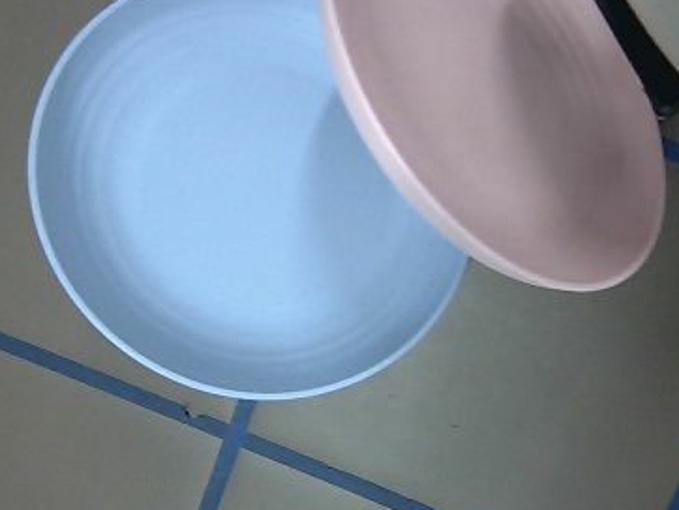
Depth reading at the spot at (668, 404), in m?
0.463
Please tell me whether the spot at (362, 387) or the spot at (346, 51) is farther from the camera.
spot at (362, 387)
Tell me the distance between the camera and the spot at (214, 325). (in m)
0.446
